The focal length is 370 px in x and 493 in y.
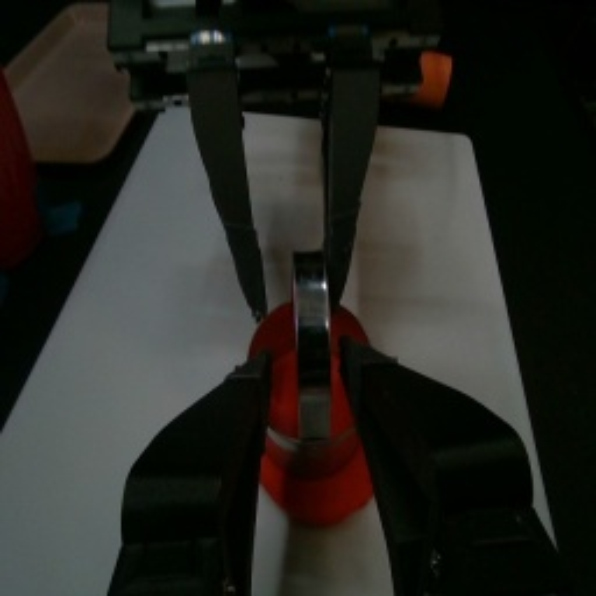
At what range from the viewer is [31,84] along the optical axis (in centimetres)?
34.0

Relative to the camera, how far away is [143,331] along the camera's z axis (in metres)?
0.213

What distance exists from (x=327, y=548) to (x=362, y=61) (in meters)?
0.156

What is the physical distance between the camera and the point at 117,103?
0.322 metres

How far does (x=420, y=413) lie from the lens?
86 mm

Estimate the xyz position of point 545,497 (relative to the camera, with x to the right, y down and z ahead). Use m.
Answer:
(0.115, 0.069, 0.167)

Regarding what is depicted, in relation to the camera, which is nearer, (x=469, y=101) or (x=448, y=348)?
(x=448, y=348)

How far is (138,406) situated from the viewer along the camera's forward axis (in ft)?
0.628

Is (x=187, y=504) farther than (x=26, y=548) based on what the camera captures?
No

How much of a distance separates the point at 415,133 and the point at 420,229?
0.084 m

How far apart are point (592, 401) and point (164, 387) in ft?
0.742

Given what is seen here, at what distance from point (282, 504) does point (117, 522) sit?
0.251ft

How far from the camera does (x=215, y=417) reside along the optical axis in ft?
0.299

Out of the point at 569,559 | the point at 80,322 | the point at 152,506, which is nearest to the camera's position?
the point at 152,506

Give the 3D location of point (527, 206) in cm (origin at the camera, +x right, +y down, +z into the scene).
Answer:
(16.3, -5.0, 25.6)

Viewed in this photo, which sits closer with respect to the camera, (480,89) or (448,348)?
(448,348)

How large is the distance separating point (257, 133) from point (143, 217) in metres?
0.106

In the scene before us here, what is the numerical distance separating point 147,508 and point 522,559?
0.070 meters

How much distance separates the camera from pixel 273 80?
0.540 feet

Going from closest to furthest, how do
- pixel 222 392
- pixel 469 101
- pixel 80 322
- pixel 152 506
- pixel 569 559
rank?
pixel 152 506 < pixel 222 392 < pixel 569 559 < pixel 80 322 < pixel 469 101

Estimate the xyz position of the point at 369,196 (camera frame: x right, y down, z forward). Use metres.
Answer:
(0.052, -0.056, 0.264)

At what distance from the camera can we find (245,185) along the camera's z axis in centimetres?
16.1

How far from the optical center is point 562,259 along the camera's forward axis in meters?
0.233
